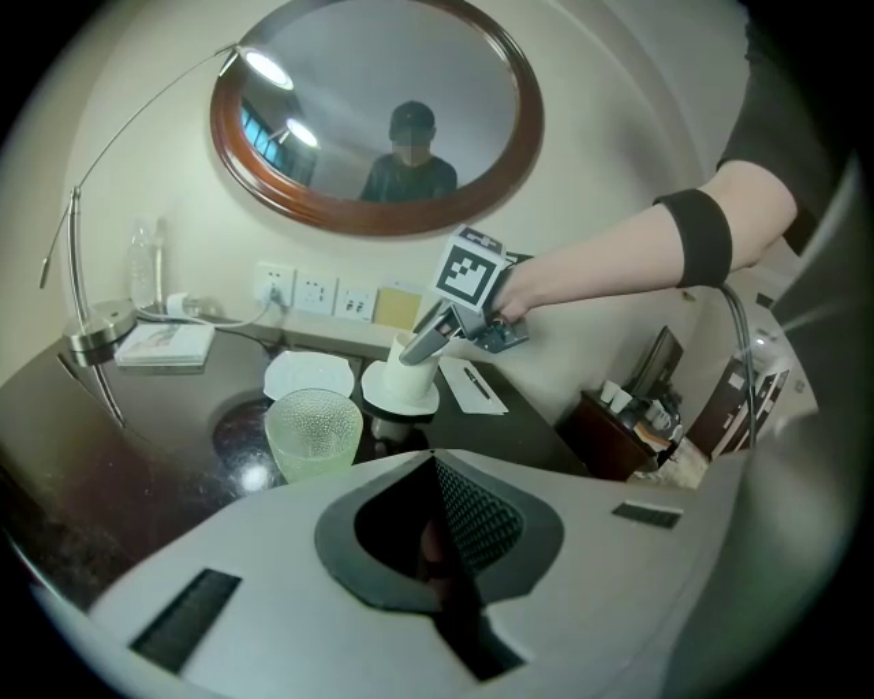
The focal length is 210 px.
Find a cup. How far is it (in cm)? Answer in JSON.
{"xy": [404, 382], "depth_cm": 32.3}
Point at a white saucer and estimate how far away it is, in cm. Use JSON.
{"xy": [292, 372], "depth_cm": 30.2}
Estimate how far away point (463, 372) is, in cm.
51.8
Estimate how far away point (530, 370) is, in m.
0.743
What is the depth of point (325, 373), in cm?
33.1
